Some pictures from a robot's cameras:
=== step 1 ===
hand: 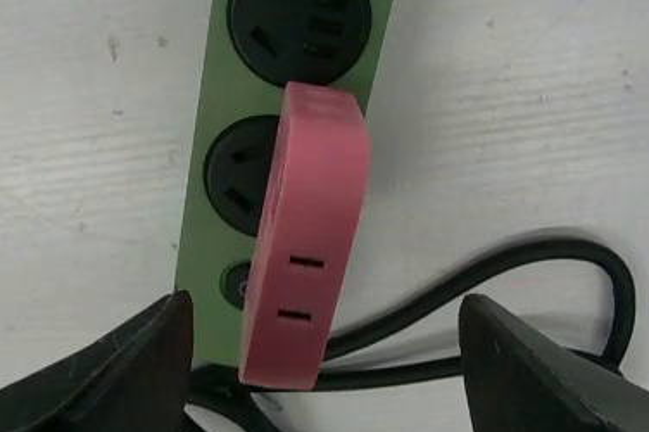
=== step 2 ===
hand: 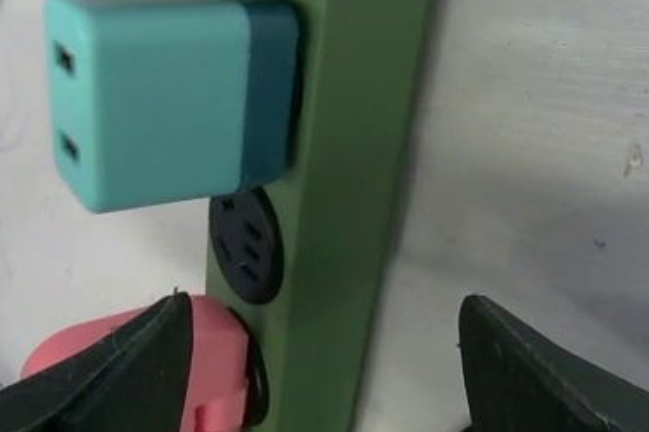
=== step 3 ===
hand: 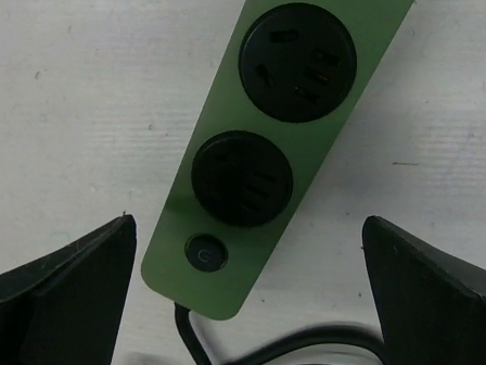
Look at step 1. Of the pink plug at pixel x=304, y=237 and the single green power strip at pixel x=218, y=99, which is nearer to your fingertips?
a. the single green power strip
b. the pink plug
b
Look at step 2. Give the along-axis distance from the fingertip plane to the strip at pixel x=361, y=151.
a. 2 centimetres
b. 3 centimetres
b
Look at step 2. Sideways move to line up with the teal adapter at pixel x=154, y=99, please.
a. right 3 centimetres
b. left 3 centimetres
b
